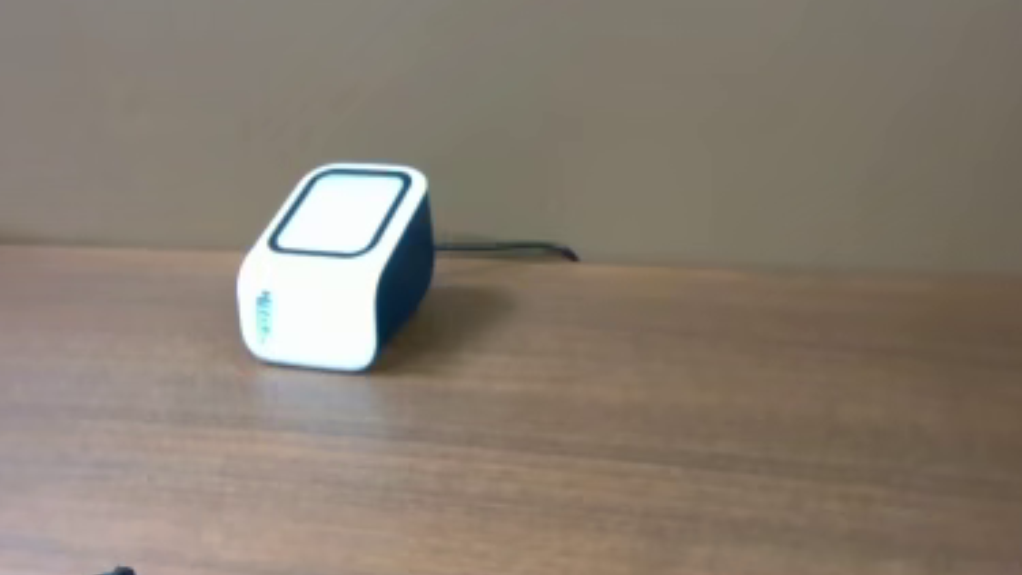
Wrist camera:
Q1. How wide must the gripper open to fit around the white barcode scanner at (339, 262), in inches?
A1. 4.4 in.

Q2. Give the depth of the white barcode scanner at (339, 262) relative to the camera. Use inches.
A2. 19.7 in.

